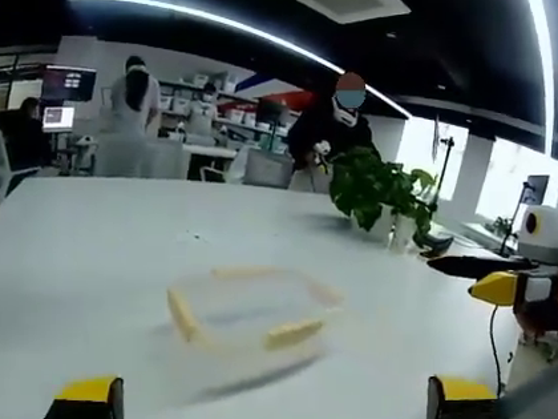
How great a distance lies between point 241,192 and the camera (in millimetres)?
1161

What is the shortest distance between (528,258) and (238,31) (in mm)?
5056

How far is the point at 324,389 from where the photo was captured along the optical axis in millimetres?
251

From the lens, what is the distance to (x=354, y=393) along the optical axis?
0.822 feet

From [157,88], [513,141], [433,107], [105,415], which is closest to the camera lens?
[105,415]

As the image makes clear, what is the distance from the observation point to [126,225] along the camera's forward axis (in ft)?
1.829

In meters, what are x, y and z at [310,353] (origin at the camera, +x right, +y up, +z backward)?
(0.037, -0.172, -0.308)

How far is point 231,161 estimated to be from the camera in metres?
3.271

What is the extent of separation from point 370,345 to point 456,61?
424.6cm

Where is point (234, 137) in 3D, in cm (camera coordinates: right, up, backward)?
(-80.4, 131.1, -497.1)

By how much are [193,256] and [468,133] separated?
231.78 inches

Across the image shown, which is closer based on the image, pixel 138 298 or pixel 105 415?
pixel 105 415

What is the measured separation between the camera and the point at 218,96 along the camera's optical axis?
528.7 centimetres

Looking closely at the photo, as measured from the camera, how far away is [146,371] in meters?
0.219

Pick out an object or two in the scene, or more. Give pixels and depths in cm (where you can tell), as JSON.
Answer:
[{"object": "clear container", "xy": [250, 313]}, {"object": "plant", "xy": [380, 186], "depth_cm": 81.8}]

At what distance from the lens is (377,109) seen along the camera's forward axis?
227.02 inches

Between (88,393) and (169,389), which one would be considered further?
(169,389)

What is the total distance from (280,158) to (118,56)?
148.44 inches
